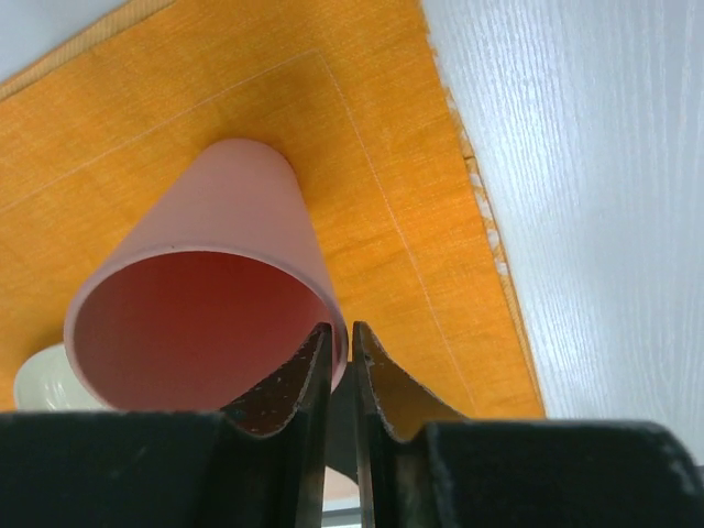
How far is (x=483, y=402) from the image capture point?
0.329 meters

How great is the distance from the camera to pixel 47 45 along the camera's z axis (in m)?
0.210

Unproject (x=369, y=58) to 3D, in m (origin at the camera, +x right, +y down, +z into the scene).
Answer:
(0.008, -0.098, 0.201)

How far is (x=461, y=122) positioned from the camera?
0.215m

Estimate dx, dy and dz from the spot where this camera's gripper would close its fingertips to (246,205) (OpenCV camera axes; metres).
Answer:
(-0.032, -0.041, -0.004)

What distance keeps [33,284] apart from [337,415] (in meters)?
0.241

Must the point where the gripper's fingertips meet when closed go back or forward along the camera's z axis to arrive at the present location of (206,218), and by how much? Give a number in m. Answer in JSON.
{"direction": "back", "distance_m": 0.020}

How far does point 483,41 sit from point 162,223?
0.162m

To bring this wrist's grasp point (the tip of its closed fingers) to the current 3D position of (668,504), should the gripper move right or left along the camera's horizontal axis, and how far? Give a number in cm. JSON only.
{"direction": "right", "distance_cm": 2.6}

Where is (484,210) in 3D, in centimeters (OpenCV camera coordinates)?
(7.4, -3.2, 24.0)

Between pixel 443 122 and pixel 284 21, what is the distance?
89 millimetres

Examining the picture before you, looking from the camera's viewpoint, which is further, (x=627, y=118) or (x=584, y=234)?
(x=584, y=234)

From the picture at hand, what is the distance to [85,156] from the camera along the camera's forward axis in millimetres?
239

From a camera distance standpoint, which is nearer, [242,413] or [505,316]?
[242,413]

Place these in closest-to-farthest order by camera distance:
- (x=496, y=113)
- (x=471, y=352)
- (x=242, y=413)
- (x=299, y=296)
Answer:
(x=242, y=413) → (x=299, y=296) → (x=496, y=113) → (x=471, y=352)

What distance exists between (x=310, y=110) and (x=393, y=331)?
15.3 cm

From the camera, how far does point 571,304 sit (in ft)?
0.897

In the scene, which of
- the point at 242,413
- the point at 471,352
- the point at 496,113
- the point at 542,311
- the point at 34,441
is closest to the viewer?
the point at 34,441

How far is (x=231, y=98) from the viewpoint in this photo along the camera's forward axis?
21.6 centimetres

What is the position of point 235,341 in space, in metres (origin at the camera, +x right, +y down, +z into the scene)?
(-0.050, 0.032, 0.185)

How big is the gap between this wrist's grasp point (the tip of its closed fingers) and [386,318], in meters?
0.142

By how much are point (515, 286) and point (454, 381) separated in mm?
90

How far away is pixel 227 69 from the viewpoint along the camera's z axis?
208mm

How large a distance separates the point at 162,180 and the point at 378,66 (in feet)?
0.444

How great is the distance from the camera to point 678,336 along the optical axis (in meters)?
0.282

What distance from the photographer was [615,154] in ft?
0.718

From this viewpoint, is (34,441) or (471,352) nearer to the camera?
(34,441)
